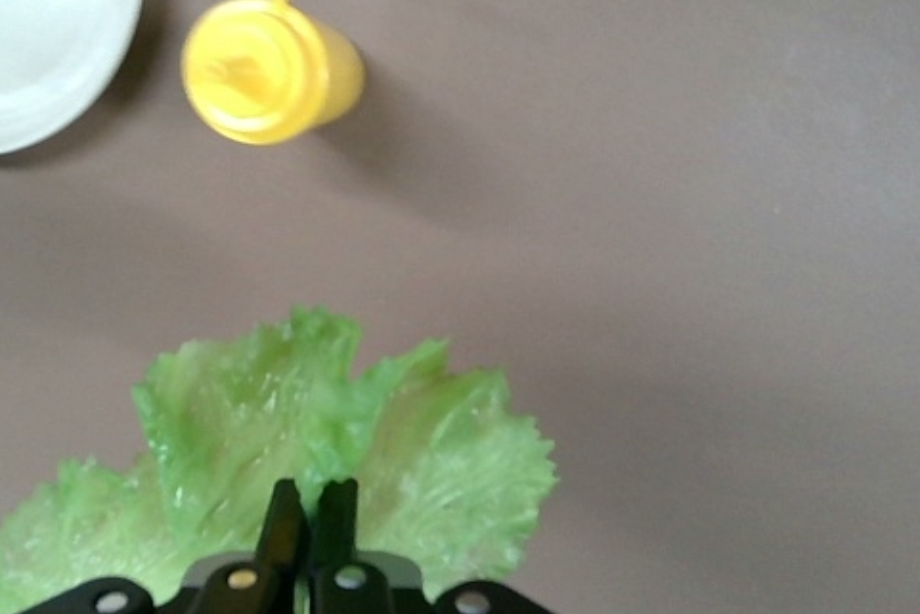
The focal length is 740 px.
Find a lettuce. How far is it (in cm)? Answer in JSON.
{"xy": [241, 414], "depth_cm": 18.8}
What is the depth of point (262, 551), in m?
0.128
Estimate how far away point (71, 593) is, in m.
0.111
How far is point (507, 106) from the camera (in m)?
0.367
